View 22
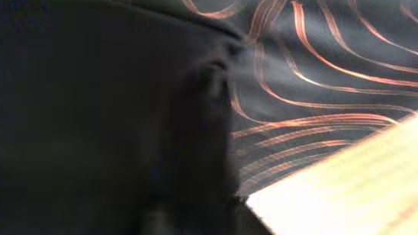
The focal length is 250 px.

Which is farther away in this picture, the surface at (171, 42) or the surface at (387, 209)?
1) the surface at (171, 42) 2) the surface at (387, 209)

2

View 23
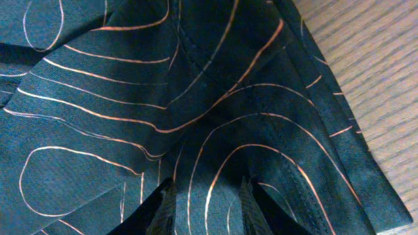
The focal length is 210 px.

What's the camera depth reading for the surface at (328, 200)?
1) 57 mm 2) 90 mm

2

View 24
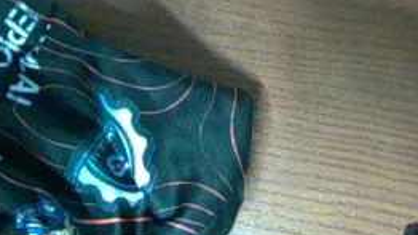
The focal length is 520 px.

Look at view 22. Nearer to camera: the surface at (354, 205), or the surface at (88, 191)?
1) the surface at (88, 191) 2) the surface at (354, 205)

1

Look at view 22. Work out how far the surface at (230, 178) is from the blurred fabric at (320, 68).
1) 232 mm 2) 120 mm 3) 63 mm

3

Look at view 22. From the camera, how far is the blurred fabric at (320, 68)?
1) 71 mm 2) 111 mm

2

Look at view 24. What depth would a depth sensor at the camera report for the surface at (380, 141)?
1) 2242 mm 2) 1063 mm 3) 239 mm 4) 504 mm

3

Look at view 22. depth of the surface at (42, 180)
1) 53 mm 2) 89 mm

2

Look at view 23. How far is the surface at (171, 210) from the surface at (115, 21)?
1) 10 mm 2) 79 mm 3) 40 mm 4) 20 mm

2

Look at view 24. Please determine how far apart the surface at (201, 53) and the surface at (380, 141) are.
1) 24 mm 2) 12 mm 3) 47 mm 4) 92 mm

4

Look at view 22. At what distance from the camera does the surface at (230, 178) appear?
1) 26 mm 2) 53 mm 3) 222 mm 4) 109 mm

4

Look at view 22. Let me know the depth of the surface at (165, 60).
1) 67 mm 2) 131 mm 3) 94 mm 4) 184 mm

3

